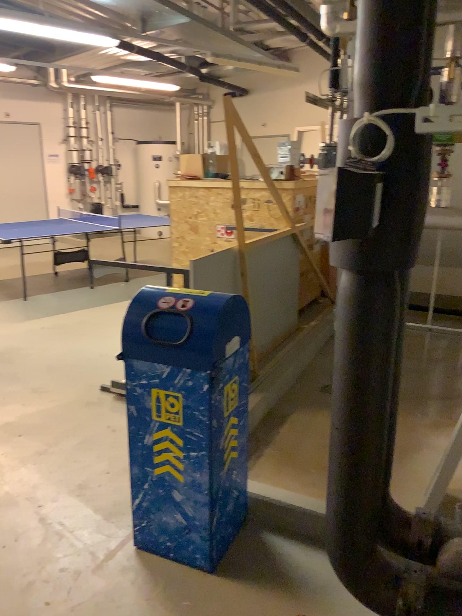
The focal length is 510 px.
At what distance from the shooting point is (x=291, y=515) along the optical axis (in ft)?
7.26

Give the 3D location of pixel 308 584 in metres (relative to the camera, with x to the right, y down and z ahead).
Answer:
(0.29, 1.07, 1.92)

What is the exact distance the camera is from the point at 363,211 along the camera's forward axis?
107 cm

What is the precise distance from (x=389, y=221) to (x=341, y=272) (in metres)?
0.17

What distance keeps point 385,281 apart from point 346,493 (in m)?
0.60

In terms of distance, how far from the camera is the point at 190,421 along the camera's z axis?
184 centimetres

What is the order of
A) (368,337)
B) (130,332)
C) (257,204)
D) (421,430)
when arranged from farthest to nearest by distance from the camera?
1. (257,204)
2. (421,430)
3. (130,332)
4. (368,337)

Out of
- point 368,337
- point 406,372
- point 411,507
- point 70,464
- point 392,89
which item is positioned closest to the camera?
point 392,89

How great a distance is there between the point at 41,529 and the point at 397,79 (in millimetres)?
2176

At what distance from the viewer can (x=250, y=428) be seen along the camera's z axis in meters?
3.07

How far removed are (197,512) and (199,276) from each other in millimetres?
1727

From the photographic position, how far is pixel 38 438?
9.63ft

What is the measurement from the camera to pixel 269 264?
4.18 meters

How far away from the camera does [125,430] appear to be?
2.91 metres

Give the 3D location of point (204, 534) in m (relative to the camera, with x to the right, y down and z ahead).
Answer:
(-0.10, 0.90, 1.98)

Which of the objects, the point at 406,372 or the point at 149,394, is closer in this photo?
the point at 149,394

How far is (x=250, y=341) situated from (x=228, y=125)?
5.69 ft

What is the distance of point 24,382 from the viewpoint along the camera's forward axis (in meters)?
3.67

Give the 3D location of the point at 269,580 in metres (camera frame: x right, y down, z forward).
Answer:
(0.15, 1.07, 1.95)

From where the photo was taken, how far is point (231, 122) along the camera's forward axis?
11.0 feet

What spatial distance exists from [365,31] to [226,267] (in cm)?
250

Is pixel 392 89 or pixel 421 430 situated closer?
pixel 392 89

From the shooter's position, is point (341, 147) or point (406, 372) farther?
point (406, 372)
